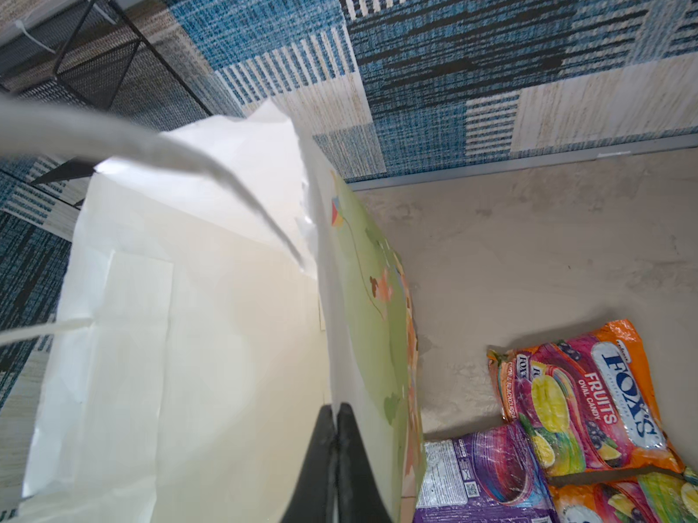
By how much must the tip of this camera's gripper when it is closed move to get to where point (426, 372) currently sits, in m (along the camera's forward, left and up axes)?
(0.313, -0.111, -0.092)

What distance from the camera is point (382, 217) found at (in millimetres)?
530

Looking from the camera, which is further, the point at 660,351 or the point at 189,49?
the point at 189,49

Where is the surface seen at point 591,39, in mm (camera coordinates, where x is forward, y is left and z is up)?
(361, -287, 247)

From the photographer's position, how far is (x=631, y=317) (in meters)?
0.37

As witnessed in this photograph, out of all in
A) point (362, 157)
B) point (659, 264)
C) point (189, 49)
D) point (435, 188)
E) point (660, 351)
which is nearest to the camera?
point (660, 351)

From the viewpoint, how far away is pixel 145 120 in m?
0.53

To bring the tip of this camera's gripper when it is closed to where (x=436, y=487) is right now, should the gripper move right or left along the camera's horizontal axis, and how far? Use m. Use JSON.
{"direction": "right", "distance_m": 0.102}

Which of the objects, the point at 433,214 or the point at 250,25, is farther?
the point at 433,214

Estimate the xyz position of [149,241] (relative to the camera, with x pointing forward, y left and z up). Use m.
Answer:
(0.164, 0.116, 0.011)

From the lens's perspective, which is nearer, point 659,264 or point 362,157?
point 659,264

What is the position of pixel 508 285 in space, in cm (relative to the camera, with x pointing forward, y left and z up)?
(42.1, -22.0, -3.1)

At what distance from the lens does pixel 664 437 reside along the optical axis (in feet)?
0.99

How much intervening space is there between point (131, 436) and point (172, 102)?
52.4 cm

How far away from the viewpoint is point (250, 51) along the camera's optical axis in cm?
40.7

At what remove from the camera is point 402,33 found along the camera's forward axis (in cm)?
37.3

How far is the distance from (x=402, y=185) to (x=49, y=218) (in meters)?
0.72

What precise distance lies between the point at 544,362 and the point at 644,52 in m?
0.37

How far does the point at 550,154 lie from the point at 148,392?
60.6cm

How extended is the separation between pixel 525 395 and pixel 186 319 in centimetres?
35.5

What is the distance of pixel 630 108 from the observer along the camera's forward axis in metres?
0.42

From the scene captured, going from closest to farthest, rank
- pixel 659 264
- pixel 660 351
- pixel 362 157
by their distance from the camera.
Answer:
pixel 660 351 → pixel 659 264 → pixel 362 157

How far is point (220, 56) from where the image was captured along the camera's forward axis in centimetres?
41.8

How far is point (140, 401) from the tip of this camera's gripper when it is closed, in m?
0.12

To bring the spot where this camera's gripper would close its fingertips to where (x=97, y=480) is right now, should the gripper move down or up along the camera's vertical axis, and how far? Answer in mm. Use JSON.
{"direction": "down", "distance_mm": 46}

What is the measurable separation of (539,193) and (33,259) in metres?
0.93

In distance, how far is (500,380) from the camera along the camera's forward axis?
36.0 cm
